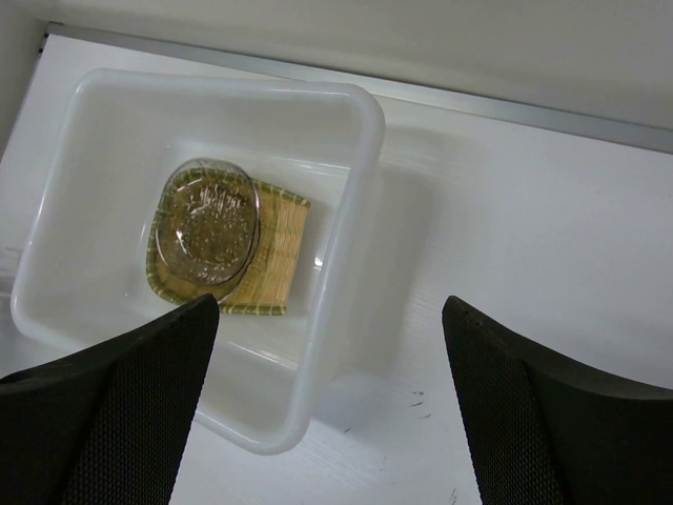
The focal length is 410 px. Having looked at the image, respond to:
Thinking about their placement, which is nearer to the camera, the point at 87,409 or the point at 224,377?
the point at 87,409

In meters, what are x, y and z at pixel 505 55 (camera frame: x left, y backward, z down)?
(-0.140, -0.359, -0.170)

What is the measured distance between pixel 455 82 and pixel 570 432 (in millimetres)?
429

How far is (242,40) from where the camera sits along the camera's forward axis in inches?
20.70

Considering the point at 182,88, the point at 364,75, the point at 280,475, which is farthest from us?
the point at 364,75

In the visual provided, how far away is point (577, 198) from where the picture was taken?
0.385m

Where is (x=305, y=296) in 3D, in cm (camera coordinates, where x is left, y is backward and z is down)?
(4.6, -46.9, 5.3)

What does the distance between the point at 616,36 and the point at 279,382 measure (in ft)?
1.408

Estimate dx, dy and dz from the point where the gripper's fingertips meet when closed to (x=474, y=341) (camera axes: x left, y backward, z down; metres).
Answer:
(-0.041, 0.038, 0.006)

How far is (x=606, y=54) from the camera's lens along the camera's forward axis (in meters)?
0.309

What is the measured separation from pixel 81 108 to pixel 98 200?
109 mm

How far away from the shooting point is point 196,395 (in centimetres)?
12.8

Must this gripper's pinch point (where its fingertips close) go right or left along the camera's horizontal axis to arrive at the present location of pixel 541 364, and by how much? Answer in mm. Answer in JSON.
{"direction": "right", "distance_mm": 46}

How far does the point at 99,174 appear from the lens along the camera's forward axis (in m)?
0.508

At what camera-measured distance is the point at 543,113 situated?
16.09 inches

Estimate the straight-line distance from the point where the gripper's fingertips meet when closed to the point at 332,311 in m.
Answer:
0.180

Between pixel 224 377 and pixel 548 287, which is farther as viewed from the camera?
pixel 224 377

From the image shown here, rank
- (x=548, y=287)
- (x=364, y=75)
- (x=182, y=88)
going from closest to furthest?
1. (x=548, y=287)
2. (x=182, y=88)
3. (x=364, y=75)

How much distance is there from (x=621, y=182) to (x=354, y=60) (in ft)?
0.989

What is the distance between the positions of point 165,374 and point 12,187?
805 millimetres

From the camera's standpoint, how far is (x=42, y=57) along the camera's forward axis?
28.27 inches

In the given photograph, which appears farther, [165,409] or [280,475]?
[280,475]

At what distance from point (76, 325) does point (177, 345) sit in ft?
1.479

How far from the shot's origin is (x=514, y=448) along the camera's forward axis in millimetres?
86

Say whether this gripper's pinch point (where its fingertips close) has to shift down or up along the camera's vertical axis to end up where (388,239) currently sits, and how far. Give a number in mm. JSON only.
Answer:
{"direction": "up", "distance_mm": 30}

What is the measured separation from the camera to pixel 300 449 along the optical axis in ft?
1.475

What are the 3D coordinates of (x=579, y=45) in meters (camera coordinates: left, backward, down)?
(-0.178, -0.311, -0.155)
